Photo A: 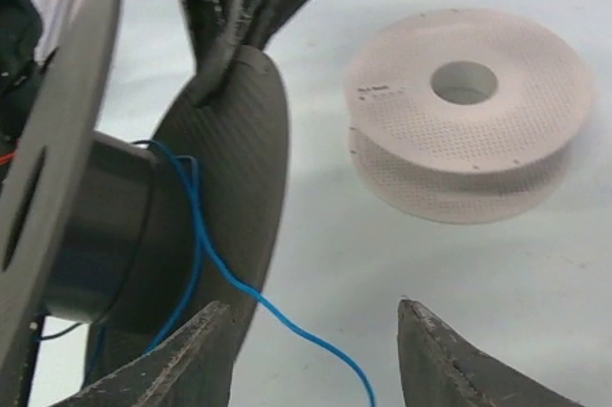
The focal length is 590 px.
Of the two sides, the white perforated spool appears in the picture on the right.
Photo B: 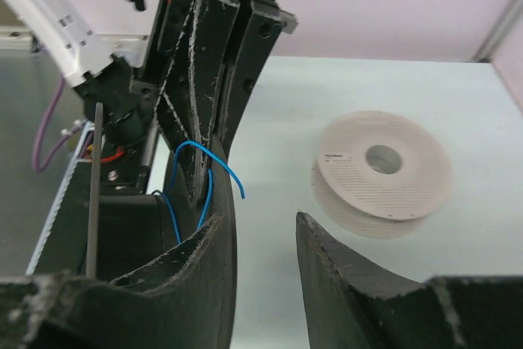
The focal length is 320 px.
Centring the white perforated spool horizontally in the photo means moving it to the left.
